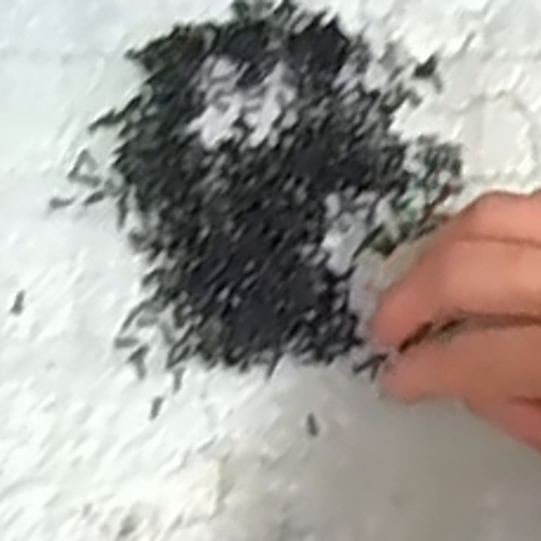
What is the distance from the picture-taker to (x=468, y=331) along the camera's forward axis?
389 millimetres

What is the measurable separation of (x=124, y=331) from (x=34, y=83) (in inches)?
3.58

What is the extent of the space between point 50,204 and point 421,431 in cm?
14.3

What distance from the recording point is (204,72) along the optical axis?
1.527 ft

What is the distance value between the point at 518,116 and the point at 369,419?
114 millimetres

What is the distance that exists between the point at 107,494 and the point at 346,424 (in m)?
0.08

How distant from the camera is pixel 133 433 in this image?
0.44m

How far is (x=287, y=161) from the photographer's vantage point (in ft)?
1.50

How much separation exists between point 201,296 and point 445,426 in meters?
0.09

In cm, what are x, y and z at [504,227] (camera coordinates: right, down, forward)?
(6.7, -1.2, 39.5)

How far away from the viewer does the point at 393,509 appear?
0.44 m

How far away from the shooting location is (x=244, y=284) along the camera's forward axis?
0.45 meters

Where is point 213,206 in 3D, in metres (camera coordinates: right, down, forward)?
(-0.019, -0.021, 0.453)

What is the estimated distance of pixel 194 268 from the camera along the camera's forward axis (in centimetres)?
44.9

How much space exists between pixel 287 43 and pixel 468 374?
0.14 m

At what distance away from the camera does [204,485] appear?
0.44 meters

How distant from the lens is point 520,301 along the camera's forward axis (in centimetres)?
38.1

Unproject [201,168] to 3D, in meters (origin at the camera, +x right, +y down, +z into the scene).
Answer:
(-0.023, -0.034, 0.456)
